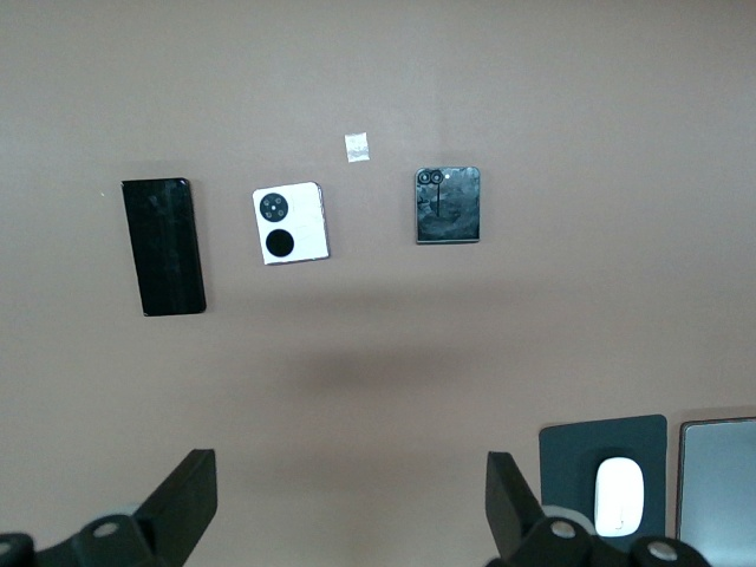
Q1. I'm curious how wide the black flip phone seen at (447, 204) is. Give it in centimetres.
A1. Around 7.0 cm across.

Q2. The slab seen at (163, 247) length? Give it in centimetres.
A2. 15.4 cm.

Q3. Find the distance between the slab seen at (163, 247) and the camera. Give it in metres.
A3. It's 0.519 m away.

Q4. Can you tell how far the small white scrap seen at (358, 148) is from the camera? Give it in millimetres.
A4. Approximately 510 mm.

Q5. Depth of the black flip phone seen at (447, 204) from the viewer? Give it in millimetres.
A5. I'd say 515 mm.

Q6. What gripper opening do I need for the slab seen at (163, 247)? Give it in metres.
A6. Somewhere near 0.074 m.

